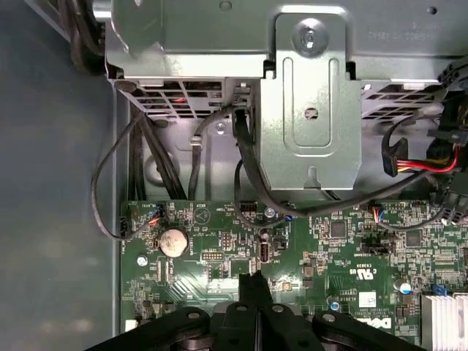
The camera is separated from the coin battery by twenty-one centimetres.
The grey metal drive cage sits fourteen centimetres from the camera.
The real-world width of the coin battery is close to two centimetres.
